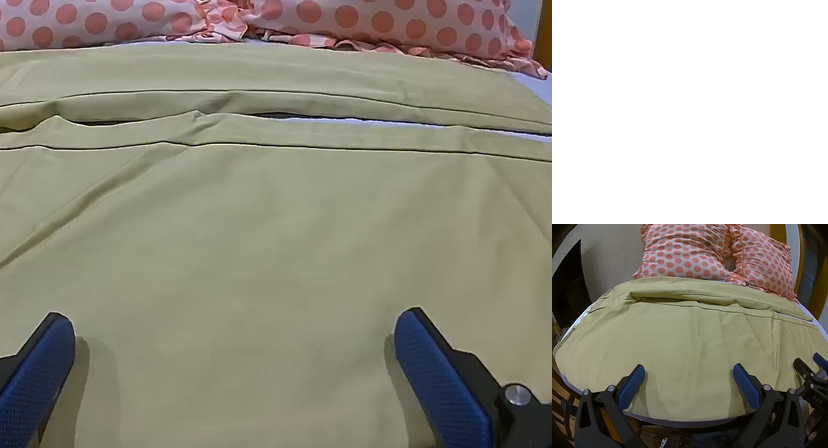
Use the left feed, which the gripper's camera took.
Between pixel (85, 129) and pixel (96, 67), which is further from where the shot was taken?
Answer:
pixel (96, 67)
Find the real distance, not the image one, between pixel (161, 366) and pixel (294, 11).
Answer:
about 418 mm
Between pixel (105, 294) and pixel (35, 185), which is at greater depth?
Answer:
pixel (35, 185)
